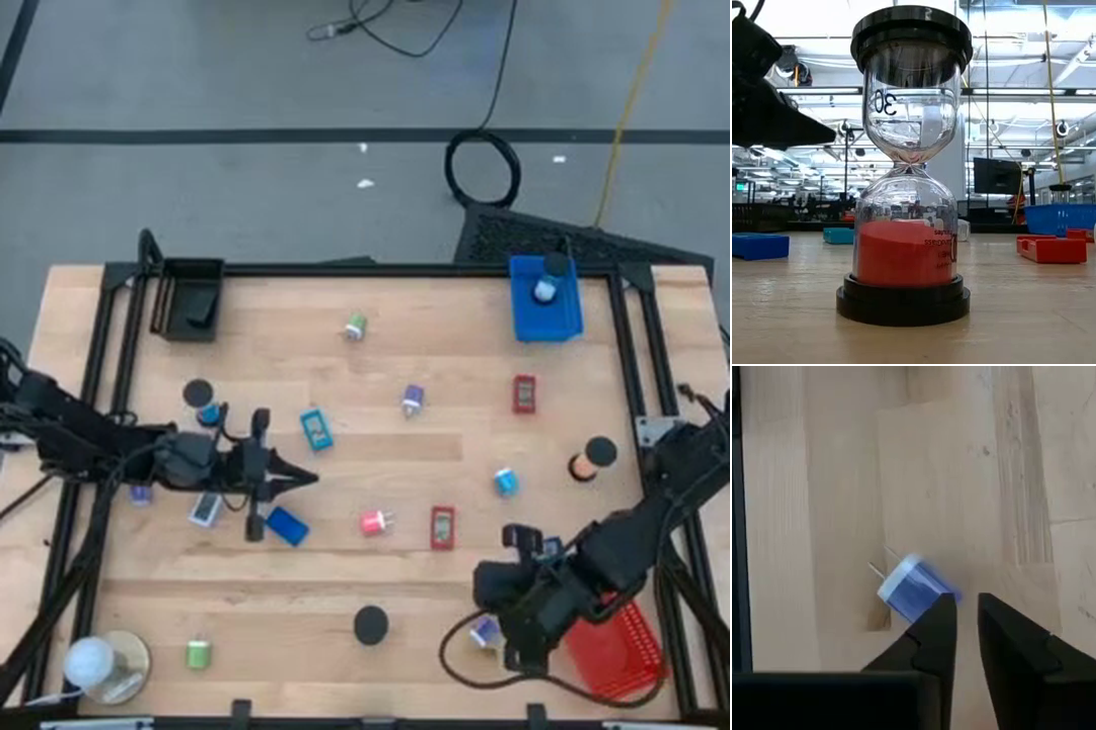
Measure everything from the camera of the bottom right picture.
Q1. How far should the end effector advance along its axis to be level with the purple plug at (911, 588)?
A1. 4.9 cm

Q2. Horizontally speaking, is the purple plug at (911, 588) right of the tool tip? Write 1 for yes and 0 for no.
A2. 0

